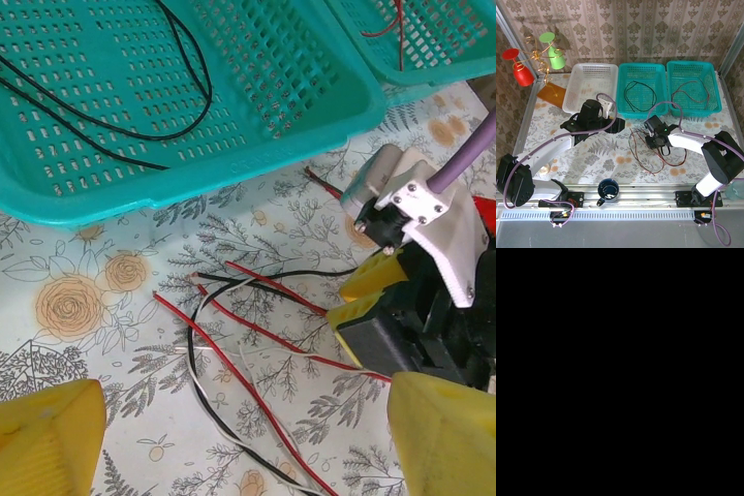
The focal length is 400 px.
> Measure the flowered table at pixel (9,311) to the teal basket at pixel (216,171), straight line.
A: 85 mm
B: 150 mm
B
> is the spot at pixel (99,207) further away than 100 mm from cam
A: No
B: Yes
B
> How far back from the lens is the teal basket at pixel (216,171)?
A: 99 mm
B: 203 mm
B
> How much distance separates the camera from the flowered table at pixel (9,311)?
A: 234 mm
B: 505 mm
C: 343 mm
A
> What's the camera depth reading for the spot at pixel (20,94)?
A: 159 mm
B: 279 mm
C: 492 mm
B
